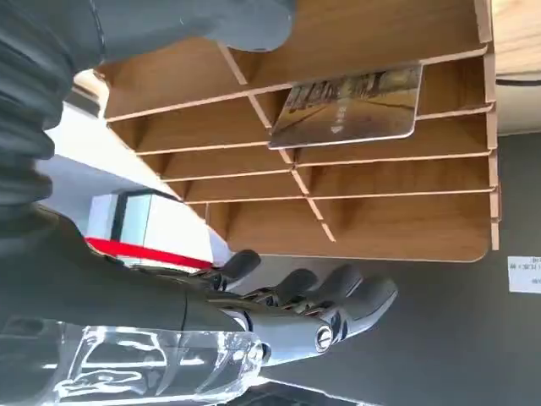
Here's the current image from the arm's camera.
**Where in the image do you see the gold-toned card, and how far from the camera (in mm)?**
(350, 106), 138 mm

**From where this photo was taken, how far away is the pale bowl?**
I can't see the pale bowl here.

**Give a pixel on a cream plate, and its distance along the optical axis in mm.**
I can't see the cream plate here.

